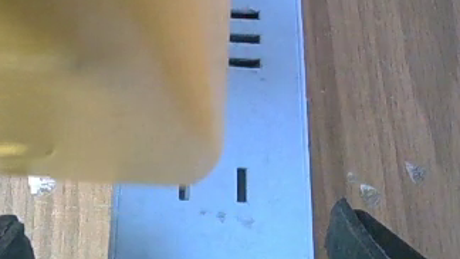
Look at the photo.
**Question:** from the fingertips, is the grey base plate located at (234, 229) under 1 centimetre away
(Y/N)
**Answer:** N

